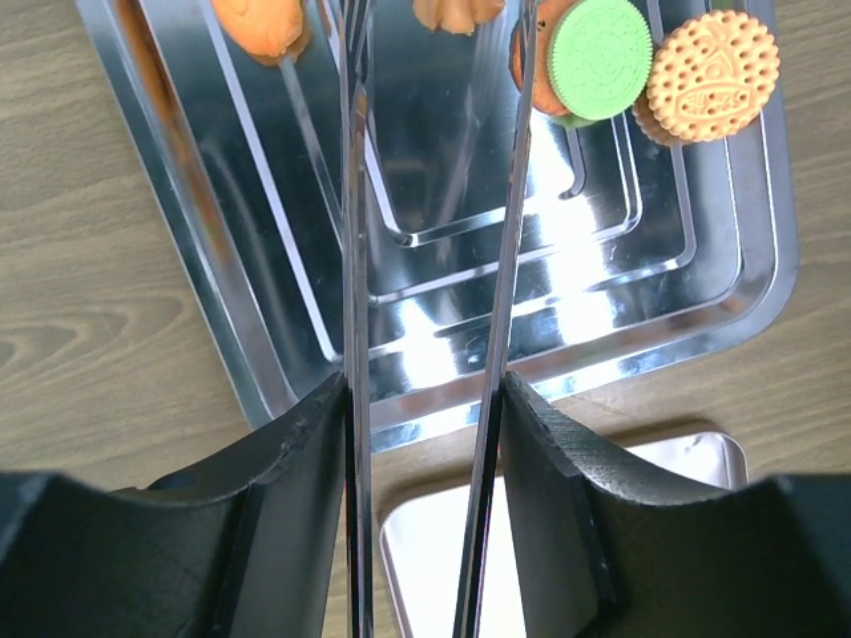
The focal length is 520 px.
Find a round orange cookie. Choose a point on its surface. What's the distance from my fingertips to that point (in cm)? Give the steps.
Where the fingertips would meet: pixel (423, 384), depth ≈ 14.9 cm
Round orange cookie: pixel (713, 73), depth ≈ 20.6 cm
Ahead = object depth - fingertip depth = 20.6 - 14.9 = 5.7 cm
Right of the fingertips ≈ 11.5 cm
Down from the fingertips ≈ -11.7 cm
Total distance = sqrt(ahead^2 + right^2 + down^2) = sqrt(5.7^2 + 11.5^2 + (-11.7)^2) = 17.4 cm
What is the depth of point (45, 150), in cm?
21.2
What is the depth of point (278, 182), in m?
0.221
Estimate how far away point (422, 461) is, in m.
0.258
